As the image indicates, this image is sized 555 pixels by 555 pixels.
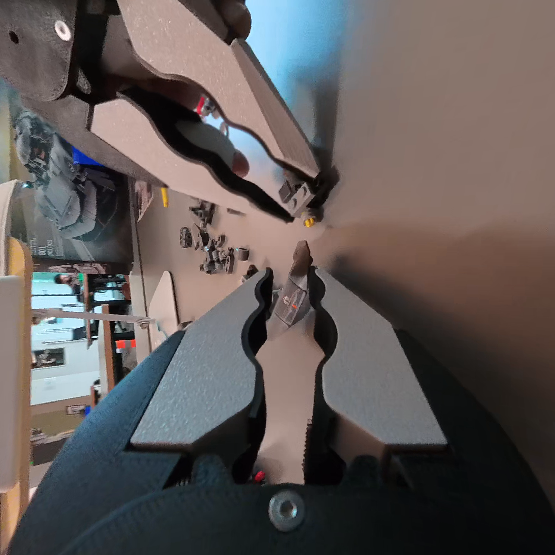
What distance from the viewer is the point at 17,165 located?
0.626 m

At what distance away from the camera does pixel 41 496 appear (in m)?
0.053

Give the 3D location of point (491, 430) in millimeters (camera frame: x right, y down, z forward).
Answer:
(47, 33, 60)

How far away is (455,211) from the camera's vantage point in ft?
0.328

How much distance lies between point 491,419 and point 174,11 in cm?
16.2

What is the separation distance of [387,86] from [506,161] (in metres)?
0.060

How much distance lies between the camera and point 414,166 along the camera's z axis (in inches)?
4.47

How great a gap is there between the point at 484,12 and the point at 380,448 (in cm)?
12.8

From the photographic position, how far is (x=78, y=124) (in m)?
0.152

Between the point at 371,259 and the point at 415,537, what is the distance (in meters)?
0.101

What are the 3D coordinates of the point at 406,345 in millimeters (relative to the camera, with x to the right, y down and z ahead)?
(38, 20, 85)

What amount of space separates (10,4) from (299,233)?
143 mm

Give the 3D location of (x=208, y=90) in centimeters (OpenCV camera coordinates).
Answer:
(-2.7, -7.5, 13.1)

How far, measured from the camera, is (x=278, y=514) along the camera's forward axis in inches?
1.86

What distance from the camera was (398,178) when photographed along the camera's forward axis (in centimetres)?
11.9

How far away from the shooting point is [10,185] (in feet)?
1.325

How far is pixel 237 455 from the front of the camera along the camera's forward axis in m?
0.072

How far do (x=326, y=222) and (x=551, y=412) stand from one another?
11.2cm
